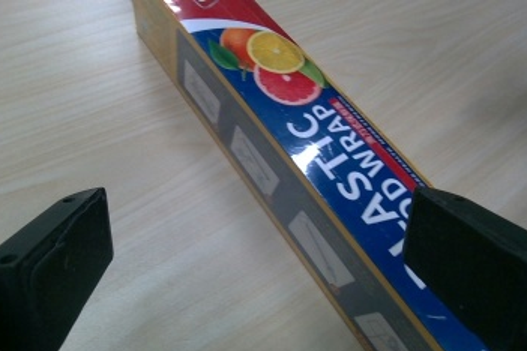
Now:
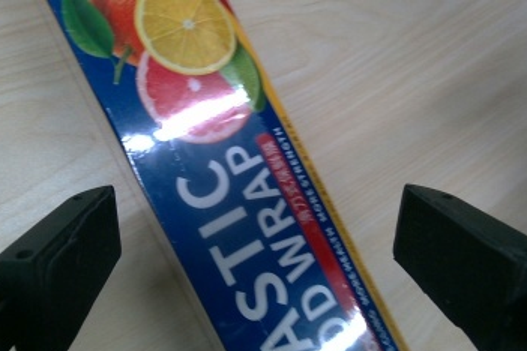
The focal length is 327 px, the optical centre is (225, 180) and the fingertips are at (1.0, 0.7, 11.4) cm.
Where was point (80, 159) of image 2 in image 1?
[203, 158]
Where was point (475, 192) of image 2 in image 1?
[507, 172]
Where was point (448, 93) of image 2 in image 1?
[460, 102]
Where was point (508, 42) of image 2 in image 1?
[499, 65]
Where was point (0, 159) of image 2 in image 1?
[154, 160]
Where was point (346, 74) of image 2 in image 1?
[375, 96]
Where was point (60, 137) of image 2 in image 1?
[190, 145]
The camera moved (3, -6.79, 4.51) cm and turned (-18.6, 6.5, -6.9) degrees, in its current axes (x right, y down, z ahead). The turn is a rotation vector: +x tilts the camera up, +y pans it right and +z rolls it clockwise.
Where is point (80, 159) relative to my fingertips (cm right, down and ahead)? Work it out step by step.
Match in image 1: (203, 158)
Lens distortion: small
With the camera's turn undone = (203, 158) rotated by (18.6, -6.5, 6.9) degrees = (172, 39)
Parallax in y = 39 - 159 = -120 px
Pixels from centre = 39 - 180 = -141 px
Depth = (focal length * move down - pixels from centre * move ahead) / parallax = (327 * (-6.79) - (-141) * 4.51) / (-120) = (-2220.33 - (-635.91)) / (-120) = -1584.42 / (-120) = 13.2 cm
Right of the camera = (x - centre x) * depth / focal length = (80 - 225) * 13.2 / 327 = -5.9 cm
Down from the camera = (y - centre y) * depth / focal length = (159 - 180) * 13.2 / 327 = -0.8 cm
From the fingertips = (right, down, depth) - fingertips = (-5.9, -0.8, 13.2) - (1.0, 0.7, 11.4) = (-6.9, -1.5, 1.8) cm
Between the fingers? no
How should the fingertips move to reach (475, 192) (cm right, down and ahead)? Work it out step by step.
Match in image 1: (507, 172)
Lens distortion: small
With the camera's turn undone = (507, 172) rotated by (18.6, -6.5, 6.9) degrees = (463, 98)
Parallax in y = 98 - 192 = -94 px
Pixels from centre = 98 - 180 = -82 px
Depth = (focal length * move down - pixels from centre * move ahead) / parallax = (327 * (-6.79) - (-82) * 4.51) / (-94) = (-2220.33 - (-369.82)) / (-94) = -1850.51 / (-94) = 19.7 cm
Right of the camera ≈ 15.2 cm
Down from the camera ≈ 0.8 cm
From the fingertips = (right, down, depth) - fingertips = (15.2, 0.8, 19.7) - (1.0, 0.7, 11.4) = (14.2, 0.1, 8.3) cm
Between the fingers? no
